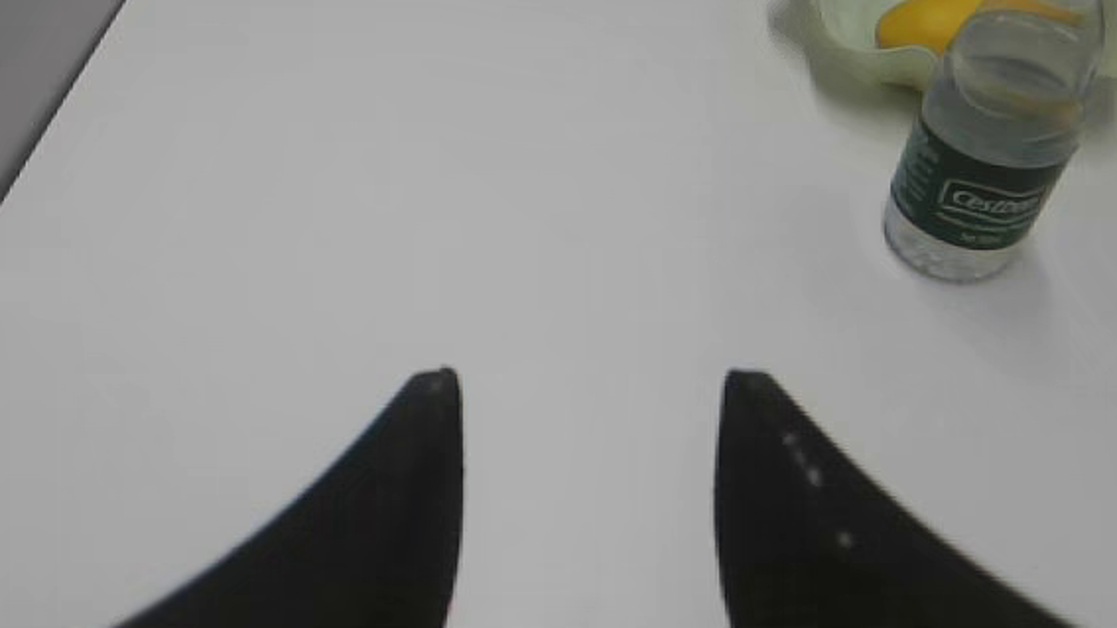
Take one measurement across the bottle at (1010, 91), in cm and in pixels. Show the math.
Physical span: about 5.7 cm
Endpoints: (942, 58), (1078, 125)
Span in pixels = sqrt((1078 - 942)^2 + (125 - 58)^2) = 152 px
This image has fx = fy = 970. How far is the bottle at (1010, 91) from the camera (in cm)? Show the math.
Depth = focal length * physical span / span in pixels = 970 * 5.7 / 152 = 36.4 cm
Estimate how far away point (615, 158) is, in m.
0.50
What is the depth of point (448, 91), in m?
0.53
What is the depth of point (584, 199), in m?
0.47
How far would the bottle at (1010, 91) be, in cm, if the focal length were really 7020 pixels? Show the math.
Depth = focal length * physical span / span in pixels = 7020 * 5.7 / 152 = 263.2 cm
